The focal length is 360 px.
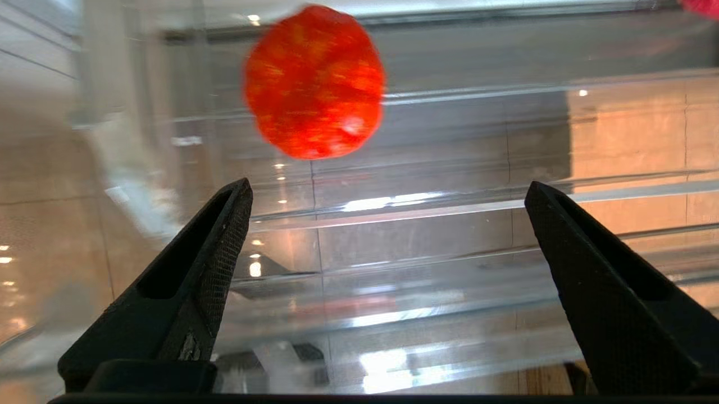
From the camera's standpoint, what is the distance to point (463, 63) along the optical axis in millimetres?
316

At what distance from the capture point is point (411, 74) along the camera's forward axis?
0.314 m

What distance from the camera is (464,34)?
0.316 m

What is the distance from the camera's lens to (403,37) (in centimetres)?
31.3

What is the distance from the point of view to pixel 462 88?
0.315 m

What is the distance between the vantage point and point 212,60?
29.8cm

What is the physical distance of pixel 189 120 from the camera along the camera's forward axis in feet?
0.979

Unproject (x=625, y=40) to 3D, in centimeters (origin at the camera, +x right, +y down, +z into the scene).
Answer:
(23.0, -14.0, 32.1)

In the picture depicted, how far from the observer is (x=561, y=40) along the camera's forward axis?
1.052 ft

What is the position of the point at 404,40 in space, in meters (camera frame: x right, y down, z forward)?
(0.036, -0.135, 0.313)

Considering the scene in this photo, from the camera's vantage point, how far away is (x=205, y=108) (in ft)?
0.978

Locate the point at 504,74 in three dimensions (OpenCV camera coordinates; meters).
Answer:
(0.123, -0.108, 0.318)
